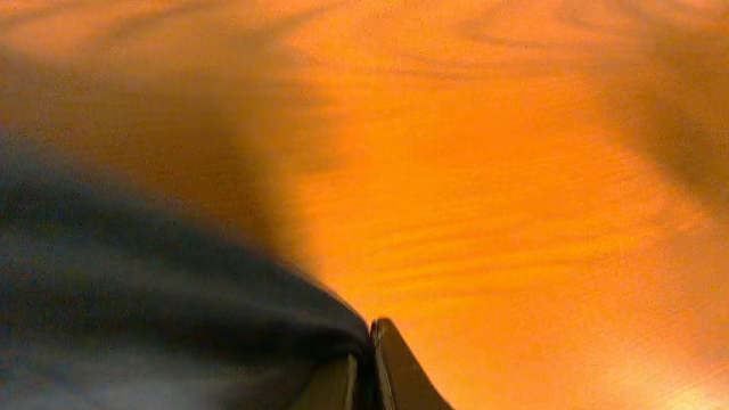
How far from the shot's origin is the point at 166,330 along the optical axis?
0.242 meters

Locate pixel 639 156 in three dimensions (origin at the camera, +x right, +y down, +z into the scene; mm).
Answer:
(298, -54, 401)

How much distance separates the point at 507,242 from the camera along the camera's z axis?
0.332m

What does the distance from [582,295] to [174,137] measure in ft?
1.232

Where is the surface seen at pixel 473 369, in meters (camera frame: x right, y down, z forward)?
(0.086, 0.134, 0.300)

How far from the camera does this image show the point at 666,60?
0.446m

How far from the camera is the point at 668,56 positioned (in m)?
0.448

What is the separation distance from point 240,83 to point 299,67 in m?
0.049

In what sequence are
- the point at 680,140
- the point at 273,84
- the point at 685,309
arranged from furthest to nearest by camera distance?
1. the point at 680,140
2. the point at 685,309
3. the point at 273,84

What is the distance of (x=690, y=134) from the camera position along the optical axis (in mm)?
432

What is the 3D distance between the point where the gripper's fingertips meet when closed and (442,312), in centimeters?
22.2

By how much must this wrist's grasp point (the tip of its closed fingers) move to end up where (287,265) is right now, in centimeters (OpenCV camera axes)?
(-5.8, 1.1, 17.9)

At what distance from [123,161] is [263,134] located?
0.098 metres

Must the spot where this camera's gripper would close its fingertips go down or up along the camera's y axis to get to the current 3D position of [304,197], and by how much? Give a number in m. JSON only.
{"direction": "up", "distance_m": 0.040}

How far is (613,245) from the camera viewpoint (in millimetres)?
367

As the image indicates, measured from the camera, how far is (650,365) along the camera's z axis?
35.1 centimetres

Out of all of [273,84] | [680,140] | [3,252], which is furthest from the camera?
[680,140]

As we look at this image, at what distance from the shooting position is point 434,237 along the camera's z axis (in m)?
0.313

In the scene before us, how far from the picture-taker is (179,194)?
0.262 meters

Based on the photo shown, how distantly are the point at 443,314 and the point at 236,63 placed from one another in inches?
10.32

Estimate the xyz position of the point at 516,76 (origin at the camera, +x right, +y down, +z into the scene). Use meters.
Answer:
(0.151, -0.130, 0.373)

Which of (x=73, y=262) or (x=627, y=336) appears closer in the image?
(x=73, y=262)

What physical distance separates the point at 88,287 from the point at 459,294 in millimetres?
267

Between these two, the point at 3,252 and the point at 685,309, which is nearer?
the point at 3,252

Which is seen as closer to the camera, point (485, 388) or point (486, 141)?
point (485, 388)

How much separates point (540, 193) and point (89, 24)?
39.7cm

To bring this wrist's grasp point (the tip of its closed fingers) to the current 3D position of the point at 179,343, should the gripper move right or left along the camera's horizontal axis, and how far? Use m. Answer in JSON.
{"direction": "left", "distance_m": 0.123}
